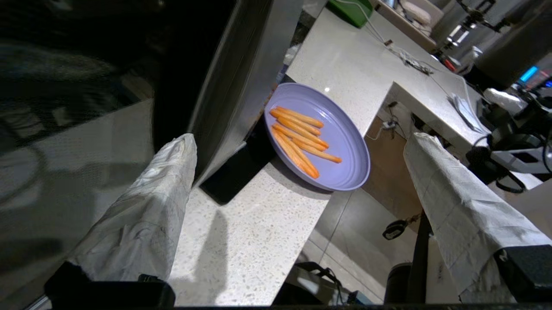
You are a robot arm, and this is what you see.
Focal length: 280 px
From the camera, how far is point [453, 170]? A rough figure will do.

Estimated at 0.10 m.

